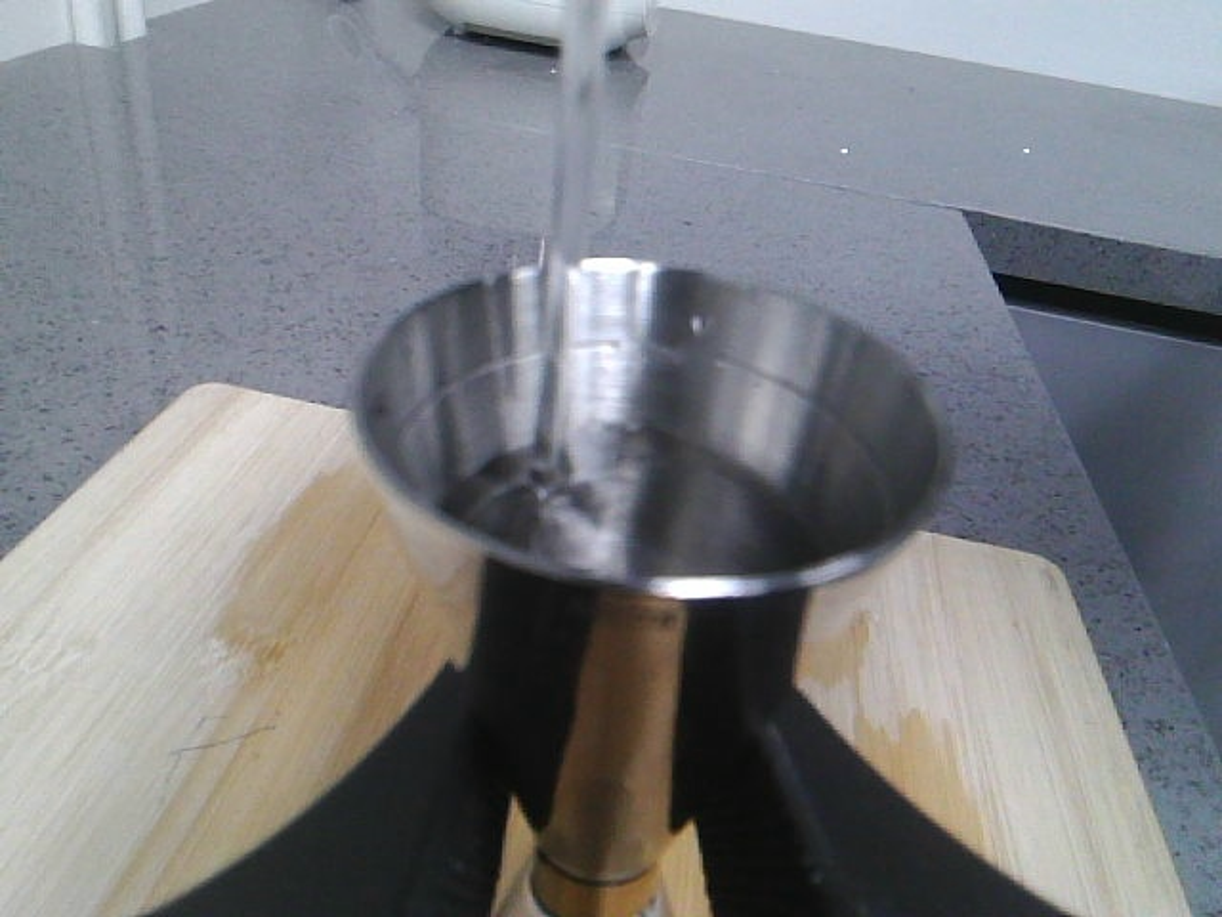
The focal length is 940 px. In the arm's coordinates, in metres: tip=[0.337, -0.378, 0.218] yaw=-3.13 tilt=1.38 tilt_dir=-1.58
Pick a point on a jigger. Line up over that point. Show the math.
Jigger: pixel (749, 447)
Spot straight below the gripper: (608, 688)
Gap right in the image: about 0.010 m
Gap up in the image: about -0.001 m
Image right, in the arm's axes = (cos(yaw), sin(yaw)) = (cos(-3.13), sin(-3.13)) = (-1.000, -0.012)
Image up, in the arm's axes = (-sin(yaw), cos(yaw)) = (0.012, -1.000)
Move = gap right * image right + gap up * image up = 0.010 * (-1.000, -0.012) + (-0.001) * (0.012, -1.000) = (-0.010, 0.001) m
Goal = tip + move = (0.337, -0.378) + (-0.010, 0.001) = (0.327, -0.377) m
Length of the move = sqrt((-0.010)^2 + 0.001^2) = 0.010 m
Lined up before the move (within 0.02 m)? 0.010 < 0.02, so yes
